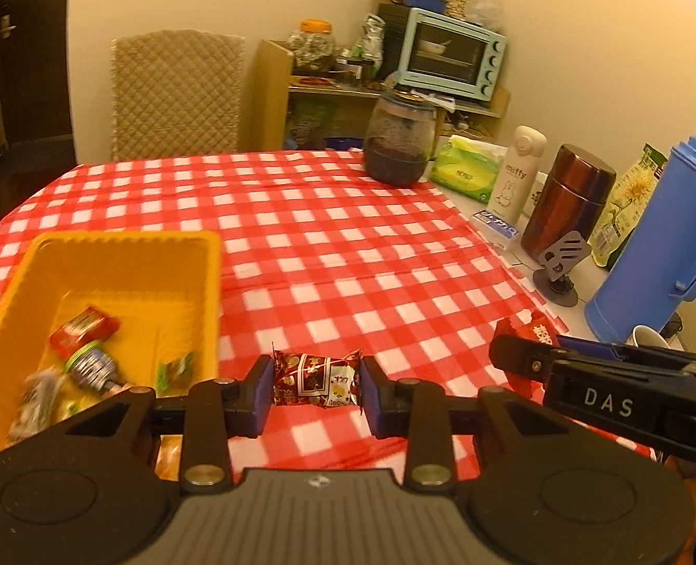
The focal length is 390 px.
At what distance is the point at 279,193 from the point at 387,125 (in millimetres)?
230

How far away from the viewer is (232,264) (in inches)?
17.80

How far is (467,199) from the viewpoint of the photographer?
0.742 meters

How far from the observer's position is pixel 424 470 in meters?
0.063

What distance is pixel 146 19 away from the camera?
0.988 m

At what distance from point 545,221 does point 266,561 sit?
0.662m

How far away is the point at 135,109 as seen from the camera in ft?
3.263

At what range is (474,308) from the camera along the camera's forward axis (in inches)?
18.89

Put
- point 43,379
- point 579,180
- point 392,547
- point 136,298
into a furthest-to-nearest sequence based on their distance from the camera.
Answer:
point 579,180, point 136,298, point 43,379, point 392,547

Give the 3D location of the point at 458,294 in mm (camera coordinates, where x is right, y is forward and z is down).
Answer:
(145, 496, 16)

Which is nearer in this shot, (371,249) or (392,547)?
(392,547)

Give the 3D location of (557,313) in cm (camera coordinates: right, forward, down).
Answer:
(31.4, 51.4, 4.8)

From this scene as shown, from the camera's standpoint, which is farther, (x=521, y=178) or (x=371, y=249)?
(x=521, y=178)

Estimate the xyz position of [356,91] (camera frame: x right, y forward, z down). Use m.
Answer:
(0.034, 1.129, -0.608)

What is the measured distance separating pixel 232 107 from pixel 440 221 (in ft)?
2.879

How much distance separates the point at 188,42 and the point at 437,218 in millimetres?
958

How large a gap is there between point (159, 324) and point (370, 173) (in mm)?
494

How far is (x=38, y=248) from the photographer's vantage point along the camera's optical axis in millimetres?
309

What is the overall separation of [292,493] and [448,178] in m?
0.764

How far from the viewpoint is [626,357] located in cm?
17.7

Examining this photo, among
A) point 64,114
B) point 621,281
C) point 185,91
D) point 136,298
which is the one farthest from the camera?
point 64,114

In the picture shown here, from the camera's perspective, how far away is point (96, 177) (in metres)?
0.554

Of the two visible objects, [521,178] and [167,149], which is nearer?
[521,178]
